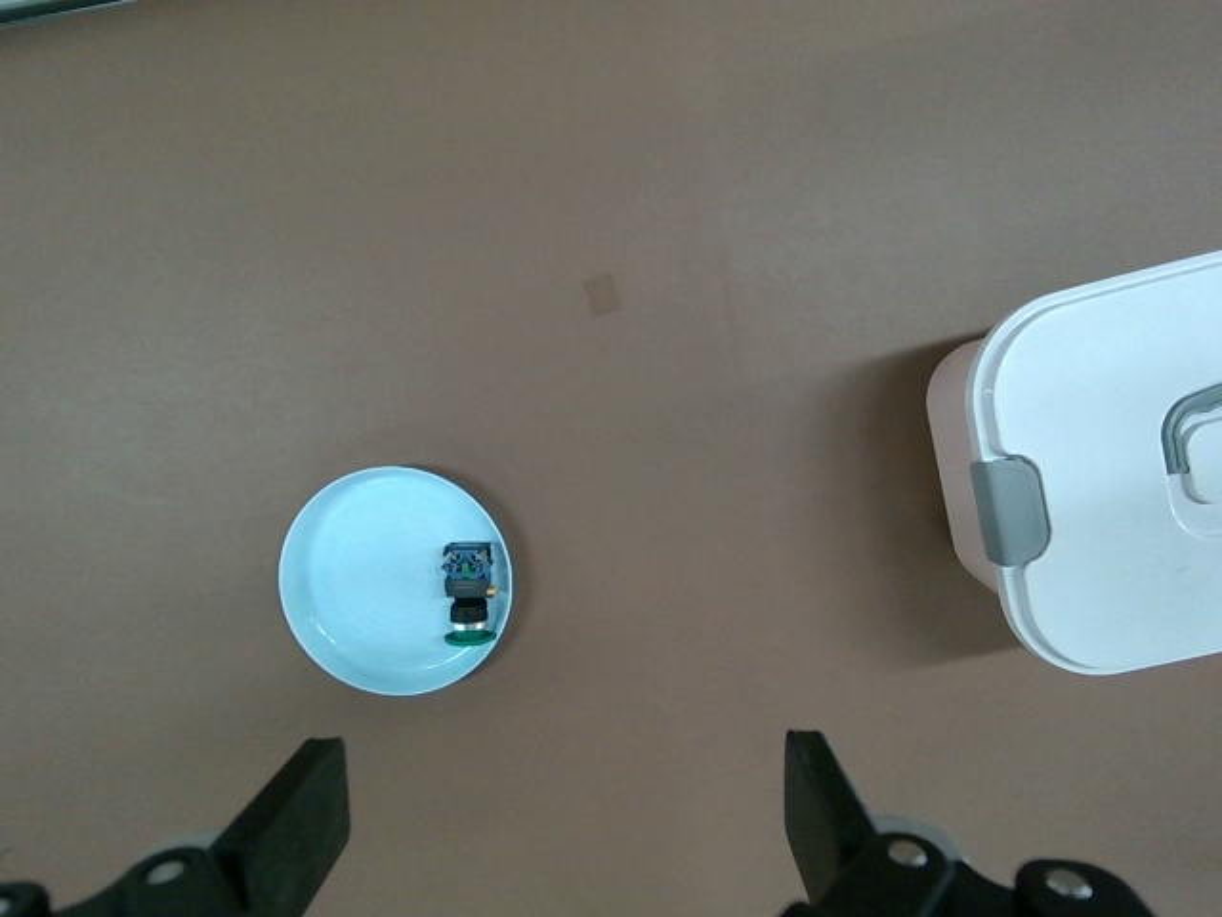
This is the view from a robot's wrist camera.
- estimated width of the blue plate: 18.4 cm
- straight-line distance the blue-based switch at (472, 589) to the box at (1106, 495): 42.7 cm
